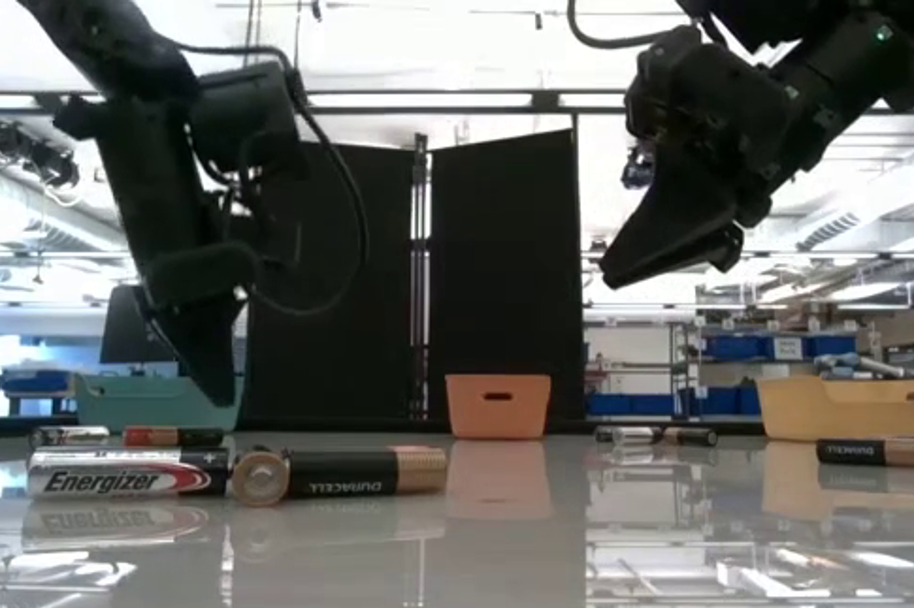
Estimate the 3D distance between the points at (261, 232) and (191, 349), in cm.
9.4
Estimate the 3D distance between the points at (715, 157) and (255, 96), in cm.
29.1
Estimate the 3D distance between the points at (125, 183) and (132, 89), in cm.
7.4
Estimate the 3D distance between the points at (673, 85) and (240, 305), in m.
0.29
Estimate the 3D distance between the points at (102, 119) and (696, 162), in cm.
36.4
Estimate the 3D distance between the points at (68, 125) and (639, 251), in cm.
36.9
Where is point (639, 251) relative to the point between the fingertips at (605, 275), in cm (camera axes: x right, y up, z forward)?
1.4, 1.2, -2.2
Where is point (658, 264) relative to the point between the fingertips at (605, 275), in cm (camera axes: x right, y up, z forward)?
3.4, 0.8, 0.6
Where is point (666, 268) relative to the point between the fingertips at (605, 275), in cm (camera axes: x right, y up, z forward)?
3.8, 0.5, 0.6
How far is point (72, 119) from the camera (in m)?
0.40
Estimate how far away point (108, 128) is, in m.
0.39
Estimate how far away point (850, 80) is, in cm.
33.7
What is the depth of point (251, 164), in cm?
42.7
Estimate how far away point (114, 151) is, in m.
0.39
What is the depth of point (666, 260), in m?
0.38
